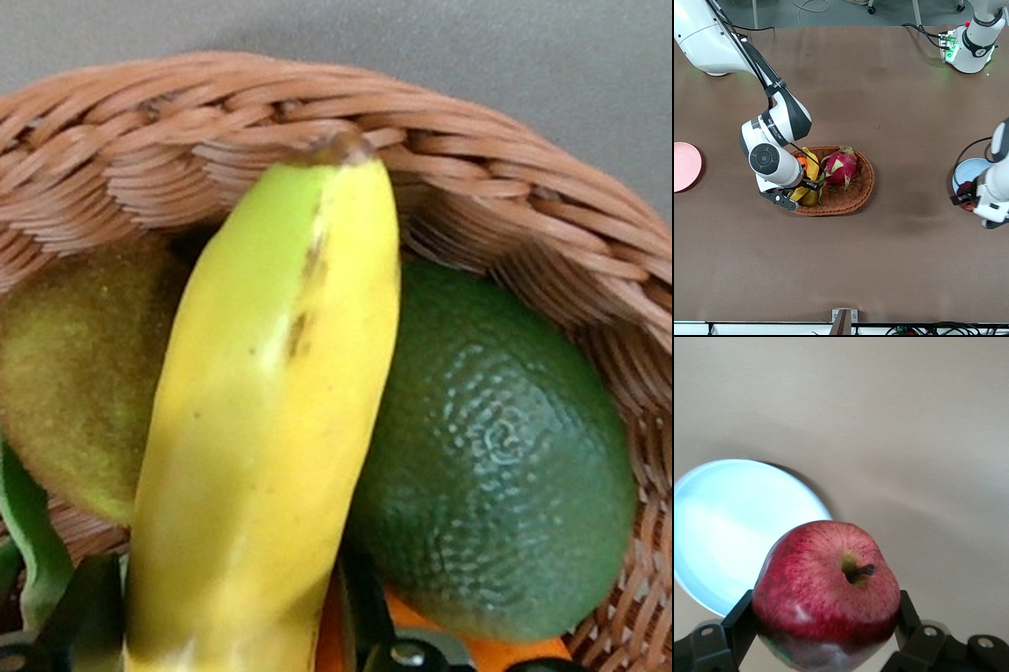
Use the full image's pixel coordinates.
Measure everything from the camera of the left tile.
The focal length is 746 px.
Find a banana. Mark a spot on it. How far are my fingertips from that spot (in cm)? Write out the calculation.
Where the fingertips would meet: at (228, 590), depth ≈ 16.4 cm
Banana: at (263, 431), depth ≈ 12.0 cm
Ahead = object depth - fingertip depth = 12.0 - 16.4 = -4.4 cm
Right of the fingertips ≈ 0.9 cm
Down from the fingertips ≈ -4.2 cm
Distance = √(ahead² + right² + down²) = √((-4.4)² + 0.9² + (-4.2)²) = 6.1 cm
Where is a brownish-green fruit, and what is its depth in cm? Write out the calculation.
Pixel: (83, 363)
Opposite edges: (43, 485), (101, 247)
Size in pixels = √((101 - 43)² + (485 - 247)²) = 245 px
True size ≈ 5.4 cm
Distance = focal length × true size / size in pixels = 746 × 5.4 / 245 = 16.4 cm
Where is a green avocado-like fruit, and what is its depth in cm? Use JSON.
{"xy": [494, 451], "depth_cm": 13.7}
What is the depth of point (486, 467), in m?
0.14
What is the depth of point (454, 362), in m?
0.14
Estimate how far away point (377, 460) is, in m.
0.14
